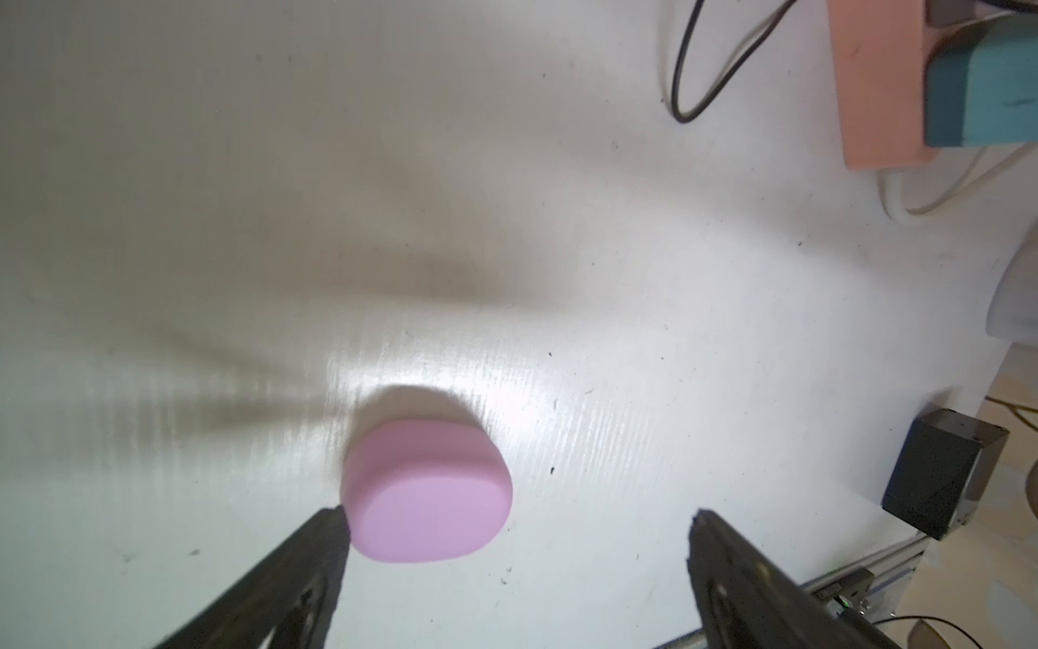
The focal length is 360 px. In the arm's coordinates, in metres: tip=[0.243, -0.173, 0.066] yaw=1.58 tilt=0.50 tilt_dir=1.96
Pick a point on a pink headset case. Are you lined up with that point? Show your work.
Pink headset case: at (426, 500)
Where the gripper would land: (476, 461)
Offset right in the image ≈ -0.018 m
Offset up in the image ≈ -0.006 m
Image right, in the arm's axes = (cos(yaw), sin(yaw)) = (cos(1.58), sin(1.58)) = (-0.009, 1.000)
Image up, in the arm's axes = (-sin(yaw), cos(yaw)) = (-1.000, -0.009)
Move = offset right × image right + offset up × image up = -0.018 × (-0.009, 1.000) + (-0.006) × (-1.000, -0.009) = (0.006, -0.018) m
Target = tip + move = (0.243, -0.173) + (0.006, -0.018) = (0.249, -0.191) m
Distance to move = √(0.006² + (-0.018)²) = 0.019 m
Lined up (within 0.02 m)? 0.019 < 0.02, so yes
